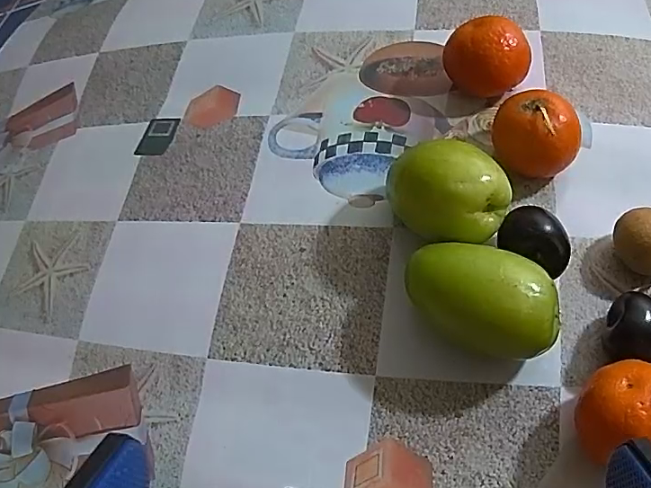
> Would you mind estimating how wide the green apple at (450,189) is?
About 4.5 cm.
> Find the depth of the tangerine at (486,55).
About 22.3 cm.
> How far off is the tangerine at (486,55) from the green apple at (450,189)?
About 8.0 cm.
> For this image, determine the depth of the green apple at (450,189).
About 18.4 cm.
